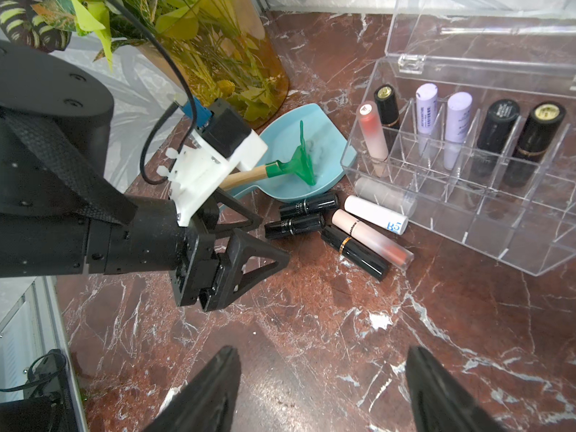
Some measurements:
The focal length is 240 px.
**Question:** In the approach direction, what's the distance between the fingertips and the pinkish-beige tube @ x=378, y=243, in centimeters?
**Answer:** 14.4 cm

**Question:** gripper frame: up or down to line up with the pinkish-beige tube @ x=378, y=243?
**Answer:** down

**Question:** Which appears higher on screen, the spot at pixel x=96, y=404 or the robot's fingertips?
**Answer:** the robot's fingertips

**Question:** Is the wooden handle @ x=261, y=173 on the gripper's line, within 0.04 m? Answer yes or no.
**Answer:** no

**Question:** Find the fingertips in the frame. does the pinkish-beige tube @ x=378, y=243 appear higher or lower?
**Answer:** higher

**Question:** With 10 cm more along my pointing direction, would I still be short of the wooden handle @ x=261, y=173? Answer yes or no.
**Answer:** yes

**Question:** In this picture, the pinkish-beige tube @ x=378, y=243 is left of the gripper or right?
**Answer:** right

